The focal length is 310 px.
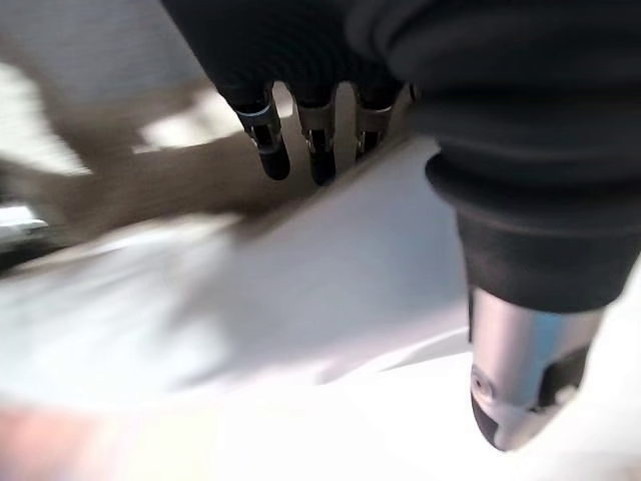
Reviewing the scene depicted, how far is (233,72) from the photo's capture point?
8.1cm

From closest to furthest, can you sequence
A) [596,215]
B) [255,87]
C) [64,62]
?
1. [596,215]
2. [255,87]
3. [64,62]

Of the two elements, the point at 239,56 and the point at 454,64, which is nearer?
the point at 454,64

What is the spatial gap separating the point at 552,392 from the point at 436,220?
0.07 m

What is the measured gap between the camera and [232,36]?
0.224 feet

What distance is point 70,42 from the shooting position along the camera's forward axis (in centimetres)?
16.0

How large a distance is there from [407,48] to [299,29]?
2.4cm

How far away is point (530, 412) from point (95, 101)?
24.3 cm

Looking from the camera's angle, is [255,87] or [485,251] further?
[255,87]

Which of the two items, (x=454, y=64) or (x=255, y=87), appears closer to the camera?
(x=454, y=64)

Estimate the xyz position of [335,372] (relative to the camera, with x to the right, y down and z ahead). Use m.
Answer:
(0.004, 0.053, 0.146)

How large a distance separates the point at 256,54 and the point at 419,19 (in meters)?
0.04

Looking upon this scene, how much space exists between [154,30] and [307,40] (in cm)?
14.6

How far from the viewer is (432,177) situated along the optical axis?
6.8 centimetres

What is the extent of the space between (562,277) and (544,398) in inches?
1.52

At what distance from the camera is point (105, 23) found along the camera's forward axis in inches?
6.19

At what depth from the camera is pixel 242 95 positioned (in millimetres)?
108

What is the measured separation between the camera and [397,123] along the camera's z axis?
166mm

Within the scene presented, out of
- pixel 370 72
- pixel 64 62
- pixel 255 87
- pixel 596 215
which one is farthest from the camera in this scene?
pixel 64 62

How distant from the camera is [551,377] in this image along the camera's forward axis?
7.4 centimetres

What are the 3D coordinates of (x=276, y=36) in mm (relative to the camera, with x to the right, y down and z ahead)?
(-11, -47, 66)

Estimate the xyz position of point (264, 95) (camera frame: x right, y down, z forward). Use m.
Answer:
(-0.024, -0.061, 0.118)

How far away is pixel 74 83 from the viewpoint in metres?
0.17
